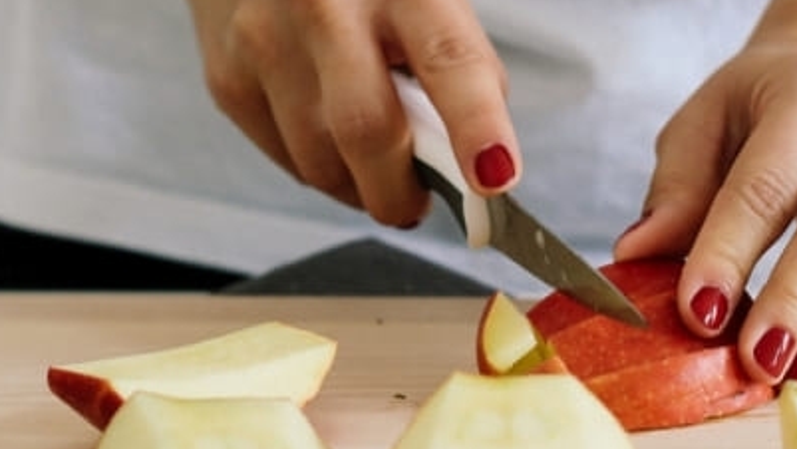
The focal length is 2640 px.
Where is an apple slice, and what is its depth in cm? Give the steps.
Location: (201, 370)
Endpoints: (50, 390), (334, 354)
Size in the image = √((334 − 50)² + (390 − 354)²) = 286 px
Physical size ≈ 6.7 cm
Depth = focal length × physical size ÷ size in the image = 2640 × 6.7 ÷ 286 = 61.8 cm
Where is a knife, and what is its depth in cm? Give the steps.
Location: (501, 215)
Endpoints: (392, 76), (644, 326)
Size in the image = √((644 − 392)² + (326 − 76)²) = 355 px
Physical size ≈ 8.7 cm
Depth = focal length × physical size ÷ size in the image = 2640 × 8.7 ÷ 355 = 64.7 cm
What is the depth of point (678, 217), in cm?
66.3
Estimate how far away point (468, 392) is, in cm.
55.4
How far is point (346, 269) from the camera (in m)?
0.74
